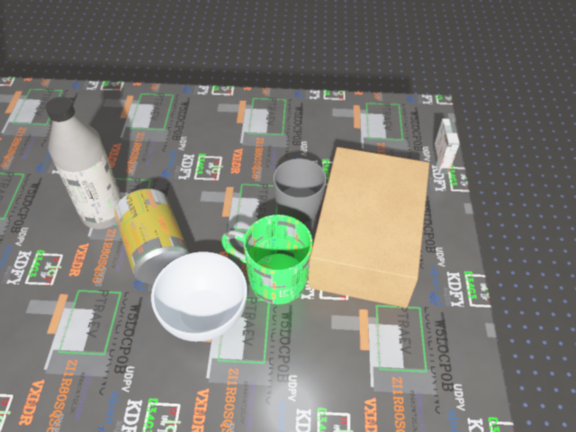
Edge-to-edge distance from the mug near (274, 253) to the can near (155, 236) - 0.044 metres
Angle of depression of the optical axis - 53 deg
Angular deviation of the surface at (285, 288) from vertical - 2 deg
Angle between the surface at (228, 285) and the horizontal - 46 deg
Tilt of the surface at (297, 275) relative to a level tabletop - 89 deg
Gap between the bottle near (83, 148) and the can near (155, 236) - 0.016 metres
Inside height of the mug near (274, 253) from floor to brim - 0.082 metres
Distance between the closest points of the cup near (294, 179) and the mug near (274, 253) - 0.049 metres
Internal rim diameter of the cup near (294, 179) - 0.070 metres
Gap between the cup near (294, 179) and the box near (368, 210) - 0.005 metres
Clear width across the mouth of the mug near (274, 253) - 0.080 metres
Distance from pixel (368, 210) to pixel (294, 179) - 0.145 metres
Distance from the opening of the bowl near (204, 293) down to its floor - 0.046 metres
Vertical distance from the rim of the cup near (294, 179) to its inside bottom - 0.054 metres
